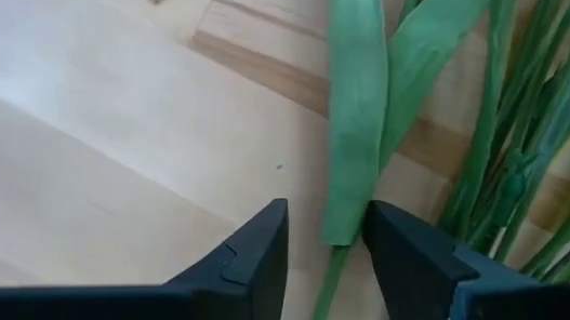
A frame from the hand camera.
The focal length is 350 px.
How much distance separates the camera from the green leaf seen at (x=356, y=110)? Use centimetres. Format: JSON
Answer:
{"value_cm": 9.0}
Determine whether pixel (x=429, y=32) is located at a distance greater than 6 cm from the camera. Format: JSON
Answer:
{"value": true}
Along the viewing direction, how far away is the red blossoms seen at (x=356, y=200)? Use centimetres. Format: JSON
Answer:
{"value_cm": null}
